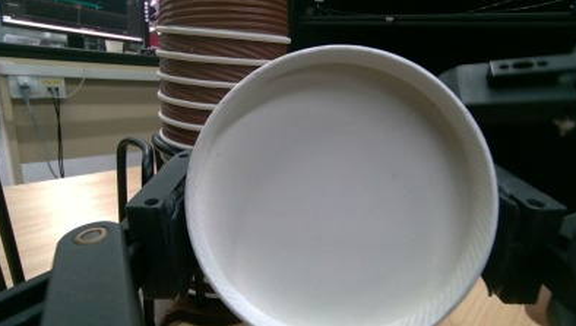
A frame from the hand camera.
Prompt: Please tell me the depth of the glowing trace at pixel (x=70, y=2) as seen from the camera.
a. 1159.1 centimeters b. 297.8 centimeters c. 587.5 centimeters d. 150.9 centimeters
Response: d. 150.9 centimeters

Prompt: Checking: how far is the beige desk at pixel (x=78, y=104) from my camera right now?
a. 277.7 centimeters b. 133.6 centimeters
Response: b. 133.6 centimeters

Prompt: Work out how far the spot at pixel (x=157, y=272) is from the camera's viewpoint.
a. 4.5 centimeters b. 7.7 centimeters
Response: b. 7.7 centimeters

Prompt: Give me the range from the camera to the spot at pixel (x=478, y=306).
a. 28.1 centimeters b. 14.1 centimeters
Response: a. 28.1 centimeters

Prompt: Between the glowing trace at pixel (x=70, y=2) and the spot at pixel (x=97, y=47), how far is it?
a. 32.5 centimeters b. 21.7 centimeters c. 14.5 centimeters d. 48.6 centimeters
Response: b. 21.7 centimeters

